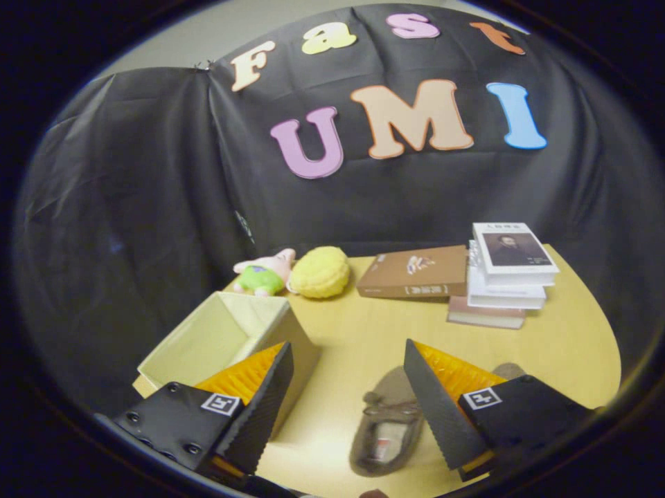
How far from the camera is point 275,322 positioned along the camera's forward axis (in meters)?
0.306

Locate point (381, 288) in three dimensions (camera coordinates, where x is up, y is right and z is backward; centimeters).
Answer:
(-10.3, 11.2, -50.9)

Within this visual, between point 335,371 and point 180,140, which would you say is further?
point 180,140

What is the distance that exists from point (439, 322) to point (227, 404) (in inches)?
17.27

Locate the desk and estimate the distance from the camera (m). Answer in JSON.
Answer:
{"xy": [352, 332], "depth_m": 0.447}

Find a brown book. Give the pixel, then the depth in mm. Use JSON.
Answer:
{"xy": [414, 271], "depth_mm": 509}

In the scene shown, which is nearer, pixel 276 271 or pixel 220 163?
pixel 276 271

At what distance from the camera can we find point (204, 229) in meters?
0.859

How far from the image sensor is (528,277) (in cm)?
30.9

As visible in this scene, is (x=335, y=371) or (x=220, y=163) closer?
(x=335, y=371)

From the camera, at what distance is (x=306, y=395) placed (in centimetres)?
32.2

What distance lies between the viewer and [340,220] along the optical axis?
0.923 m

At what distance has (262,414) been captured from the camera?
71 millimetres

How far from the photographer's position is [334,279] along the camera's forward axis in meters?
0.558

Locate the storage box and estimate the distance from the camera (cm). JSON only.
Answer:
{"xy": [227, 339], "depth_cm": 43.2}

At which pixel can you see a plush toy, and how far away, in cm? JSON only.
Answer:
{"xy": [262, 273], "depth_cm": 62.8}

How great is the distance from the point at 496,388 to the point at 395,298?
1.542 ft

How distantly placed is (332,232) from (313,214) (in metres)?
0.119

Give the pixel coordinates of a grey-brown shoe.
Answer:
[386,429]

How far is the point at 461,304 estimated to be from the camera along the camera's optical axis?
1.266ft

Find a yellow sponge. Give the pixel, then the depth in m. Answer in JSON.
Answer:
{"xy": [319, 271], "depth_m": 0.564}

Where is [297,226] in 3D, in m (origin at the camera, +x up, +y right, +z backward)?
(0.117, -0.159, -1.016)

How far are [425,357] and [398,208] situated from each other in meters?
0.757
